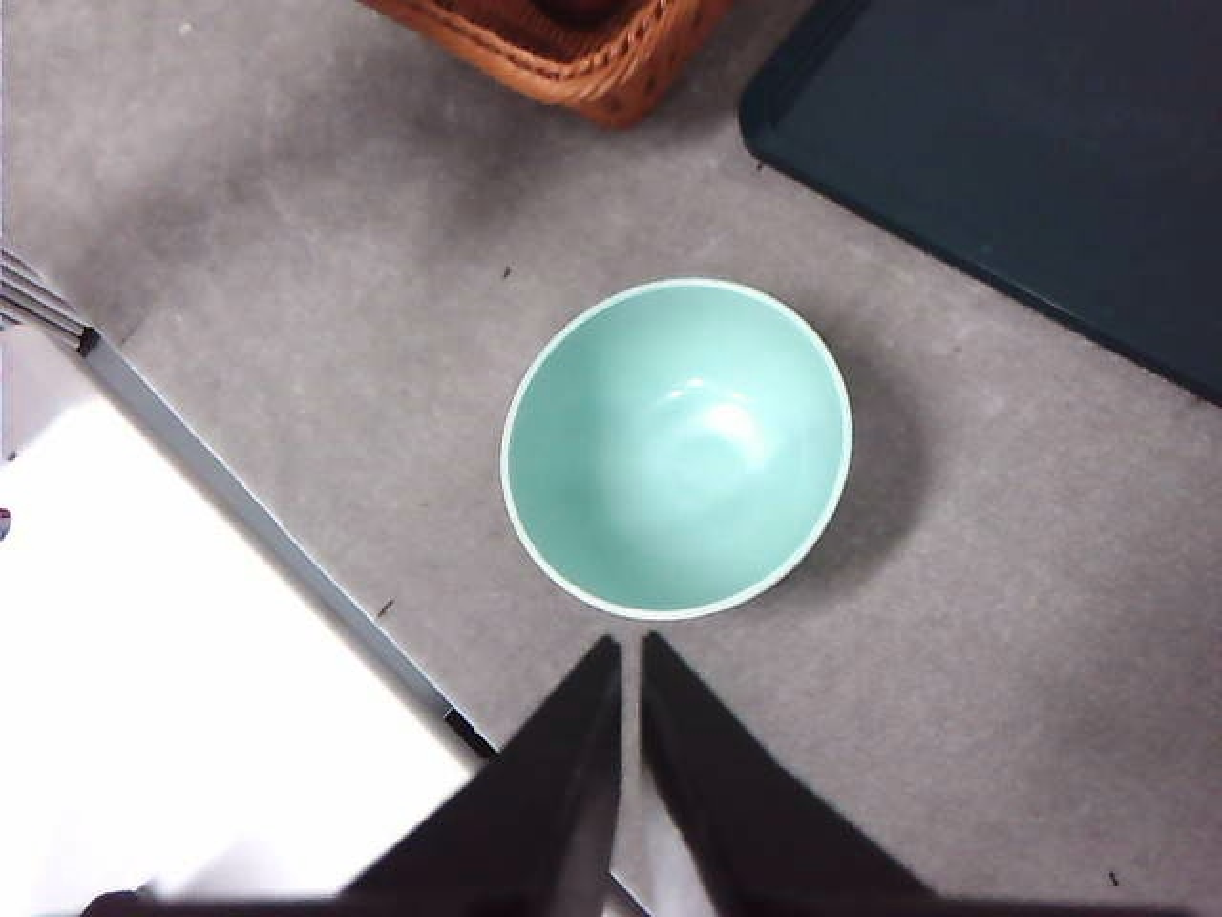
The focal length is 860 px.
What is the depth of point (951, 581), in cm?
30.1
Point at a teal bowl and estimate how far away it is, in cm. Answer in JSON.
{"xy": [678, 446], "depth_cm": 34.4}
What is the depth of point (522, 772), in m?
0.084
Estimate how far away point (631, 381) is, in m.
0.339
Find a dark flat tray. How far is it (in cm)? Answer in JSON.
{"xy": [1012, 172], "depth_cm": 33.9}
